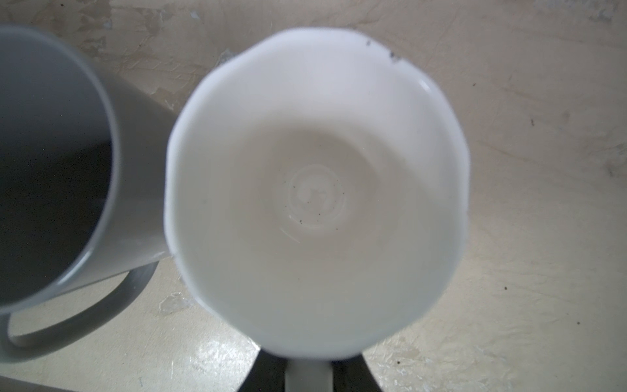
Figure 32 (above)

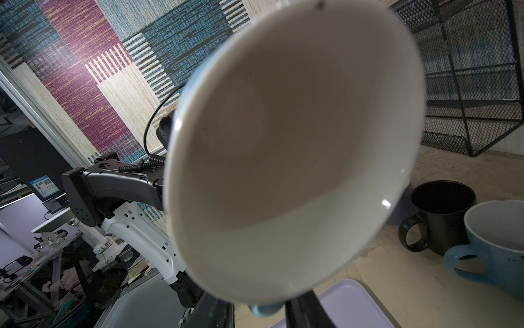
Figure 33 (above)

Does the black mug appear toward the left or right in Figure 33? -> Right.
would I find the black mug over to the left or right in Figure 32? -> Left.
